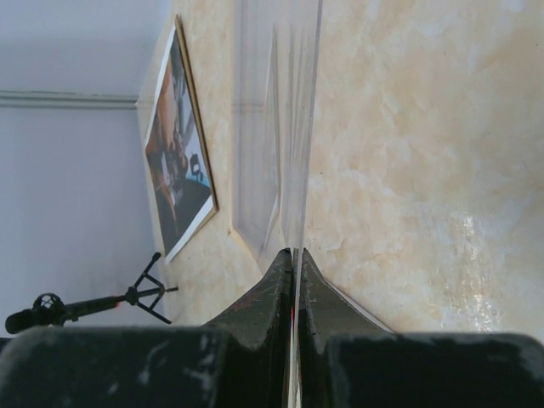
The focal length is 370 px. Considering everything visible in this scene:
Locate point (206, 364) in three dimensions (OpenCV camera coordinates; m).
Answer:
(-0.006, 0.014, 0.032)

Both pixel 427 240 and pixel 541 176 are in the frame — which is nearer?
pixel 541 176

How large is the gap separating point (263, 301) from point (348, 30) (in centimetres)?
19.8

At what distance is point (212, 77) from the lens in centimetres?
46.1

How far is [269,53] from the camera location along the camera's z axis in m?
0.32

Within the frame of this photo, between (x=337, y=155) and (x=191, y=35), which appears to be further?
(x=191, y=35)

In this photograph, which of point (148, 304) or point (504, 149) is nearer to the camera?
point (504, 149)

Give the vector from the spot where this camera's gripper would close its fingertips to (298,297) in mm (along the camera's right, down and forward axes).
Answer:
(-2, 3, -51)

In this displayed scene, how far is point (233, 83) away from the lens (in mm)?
404

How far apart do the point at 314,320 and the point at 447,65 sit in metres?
0.15

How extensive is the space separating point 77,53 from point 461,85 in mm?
819

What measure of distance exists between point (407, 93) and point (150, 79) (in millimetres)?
738

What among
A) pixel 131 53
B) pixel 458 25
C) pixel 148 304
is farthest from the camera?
pixel 148 304

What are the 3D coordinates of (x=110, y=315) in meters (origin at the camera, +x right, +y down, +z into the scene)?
(-0.408, 0.285, 0.968)

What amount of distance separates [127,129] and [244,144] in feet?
2.49

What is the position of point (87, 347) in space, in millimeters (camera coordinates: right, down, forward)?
(-16, 13, 34)

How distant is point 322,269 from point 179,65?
1.379 feet

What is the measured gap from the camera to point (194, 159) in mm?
548

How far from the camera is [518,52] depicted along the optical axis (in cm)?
13.9

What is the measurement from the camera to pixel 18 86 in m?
0.90

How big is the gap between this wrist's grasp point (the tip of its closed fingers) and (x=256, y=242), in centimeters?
24.8

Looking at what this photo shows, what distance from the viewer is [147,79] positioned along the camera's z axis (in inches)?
33.19

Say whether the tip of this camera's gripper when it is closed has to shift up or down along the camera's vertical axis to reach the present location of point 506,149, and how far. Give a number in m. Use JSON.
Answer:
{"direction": "up", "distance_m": 0.045}

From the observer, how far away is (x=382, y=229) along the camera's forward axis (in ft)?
0.72

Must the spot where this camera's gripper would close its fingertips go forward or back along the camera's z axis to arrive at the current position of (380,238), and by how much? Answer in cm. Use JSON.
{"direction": "forward", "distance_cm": 7.3}

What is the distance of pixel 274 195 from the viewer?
1.113 ft

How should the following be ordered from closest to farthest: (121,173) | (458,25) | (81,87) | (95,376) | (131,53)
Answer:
(95,376), (458,25), (131,53), (81,87), (121,173)
